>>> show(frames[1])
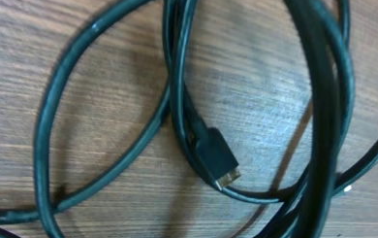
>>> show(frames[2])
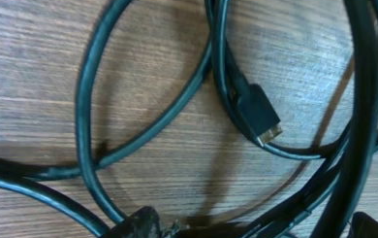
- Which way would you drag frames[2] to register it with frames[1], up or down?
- Down.
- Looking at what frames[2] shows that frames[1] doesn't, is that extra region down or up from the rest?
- Down.
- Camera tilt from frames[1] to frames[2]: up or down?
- Down.
